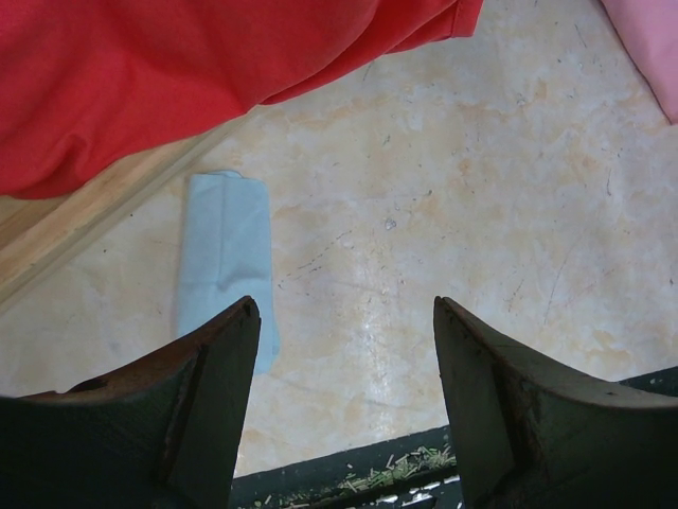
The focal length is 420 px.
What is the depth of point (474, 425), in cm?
10.4
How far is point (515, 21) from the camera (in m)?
0.366
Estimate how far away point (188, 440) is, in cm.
8.5
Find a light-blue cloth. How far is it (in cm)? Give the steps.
Pixel: (227, 267)
Edge pixels: (180, 272), (271, 272)
Size in pixels = 271 − 180 = 91 px
Actual size ≈ 6.0 cm
Distance from the camera = focal length × actual size / size in pixels = 420 × 6.0 / 91 = 27.7 cm
